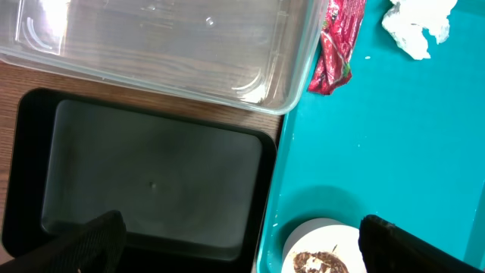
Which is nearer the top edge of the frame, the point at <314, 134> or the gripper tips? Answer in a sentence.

The point at <314, 134> is nearer the top of the frame than the gripper tips.

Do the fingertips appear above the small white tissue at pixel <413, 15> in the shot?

No.

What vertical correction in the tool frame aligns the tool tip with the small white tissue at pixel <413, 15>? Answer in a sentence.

According to the wrist camera, the small white tissue at pixel <413, 15> sits relative to the claw's center line at 0.07 metres up.

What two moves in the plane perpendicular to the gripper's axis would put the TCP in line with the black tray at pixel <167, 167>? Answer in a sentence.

Move the gripper 0.09 metres to the left and 0.10 metres down.

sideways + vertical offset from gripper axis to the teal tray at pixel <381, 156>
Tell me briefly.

Go 0.18 metres to the right and 0.09 metres down.

